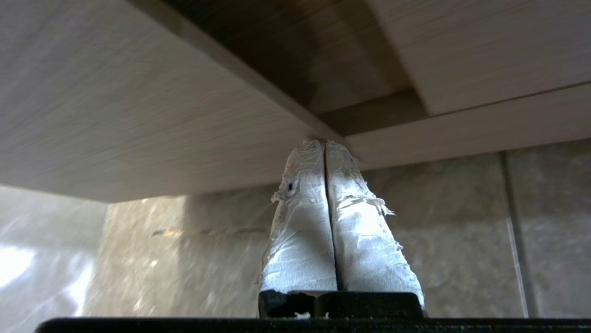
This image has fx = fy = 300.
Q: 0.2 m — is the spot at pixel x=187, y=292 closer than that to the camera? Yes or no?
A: No.
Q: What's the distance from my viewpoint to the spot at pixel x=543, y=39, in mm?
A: Around 114 mm.
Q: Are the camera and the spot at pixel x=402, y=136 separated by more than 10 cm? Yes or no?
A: Yes.
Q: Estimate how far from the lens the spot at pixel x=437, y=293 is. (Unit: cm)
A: Around 22.2 cm.
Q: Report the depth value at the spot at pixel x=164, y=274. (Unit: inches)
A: Around 14.4 in.
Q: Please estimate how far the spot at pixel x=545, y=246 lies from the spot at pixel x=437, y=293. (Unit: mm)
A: Around 77 mm.
